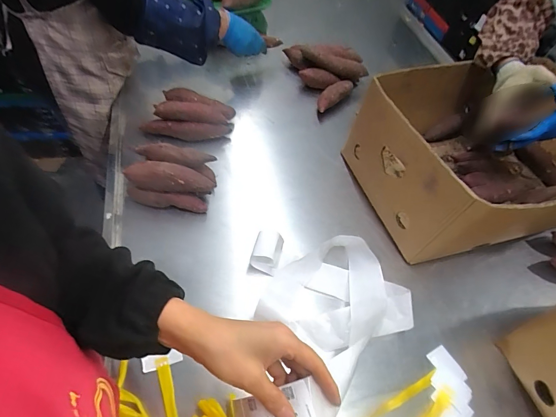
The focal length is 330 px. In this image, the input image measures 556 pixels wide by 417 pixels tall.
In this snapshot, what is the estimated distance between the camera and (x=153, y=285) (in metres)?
0.339

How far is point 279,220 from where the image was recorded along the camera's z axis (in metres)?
0.714

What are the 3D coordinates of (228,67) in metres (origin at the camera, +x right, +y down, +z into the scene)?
(-0.153, -0.432, 1.009)

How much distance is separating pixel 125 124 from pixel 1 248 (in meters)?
0.714

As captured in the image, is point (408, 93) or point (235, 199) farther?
point (408, 93)

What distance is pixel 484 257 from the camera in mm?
733

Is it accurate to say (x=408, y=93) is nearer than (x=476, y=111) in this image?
Yes

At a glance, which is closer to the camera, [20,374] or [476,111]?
[20,374]

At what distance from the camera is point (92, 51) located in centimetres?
71.7

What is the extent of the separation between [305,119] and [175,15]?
16.22 inches

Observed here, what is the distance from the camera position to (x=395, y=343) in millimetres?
588

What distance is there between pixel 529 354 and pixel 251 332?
48.9cm

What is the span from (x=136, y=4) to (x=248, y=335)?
693 millimetres

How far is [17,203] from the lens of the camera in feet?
0.708

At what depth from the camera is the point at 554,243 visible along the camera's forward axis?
2.473 feet

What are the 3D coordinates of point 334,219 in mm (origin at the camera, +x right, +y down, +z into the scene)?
(121, 24, 731)

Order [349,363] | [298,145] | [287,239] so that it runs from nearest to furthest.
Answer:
[349,363]
[287,239]
[298,145]

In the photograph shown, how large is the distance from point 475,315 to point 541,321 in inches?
4.26

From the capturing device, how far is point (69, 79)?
28.75 inches

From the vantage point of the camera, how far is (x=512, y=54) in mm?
705

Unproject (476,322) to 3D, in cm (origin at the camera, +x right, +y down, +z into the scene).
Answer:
(36.9, 21.4, 63.5)

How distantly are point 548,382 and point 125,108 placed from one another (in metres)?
1.009

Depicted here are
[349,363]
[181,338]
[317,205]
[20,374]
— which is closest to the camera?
[20,374]
